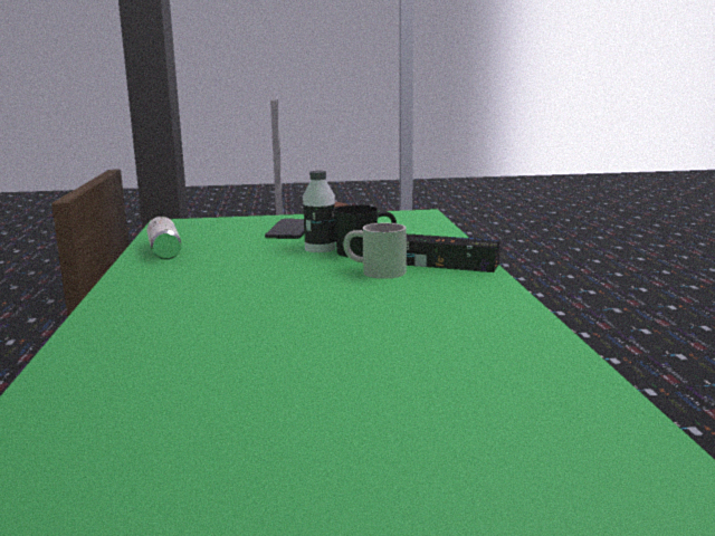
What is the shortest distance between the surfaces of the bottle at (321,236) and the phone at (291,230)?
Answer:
0.062 meters
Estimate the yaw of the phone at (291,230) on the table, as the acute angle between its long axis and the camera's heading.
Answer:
7°
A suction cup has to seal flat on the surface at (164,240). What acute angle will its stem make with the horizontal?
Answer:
1°
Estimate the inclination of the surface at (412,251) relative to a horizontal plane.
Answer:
90°
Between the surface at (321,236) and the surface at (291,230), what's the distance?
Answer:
0.162 meters
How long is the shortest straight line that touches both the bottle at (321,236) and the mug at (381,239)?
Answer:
0.112 meters
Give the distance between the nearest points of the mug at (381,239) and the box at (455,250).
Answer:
0.016 meters
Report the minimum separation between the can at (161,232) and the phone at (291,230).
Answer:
0.169 meters
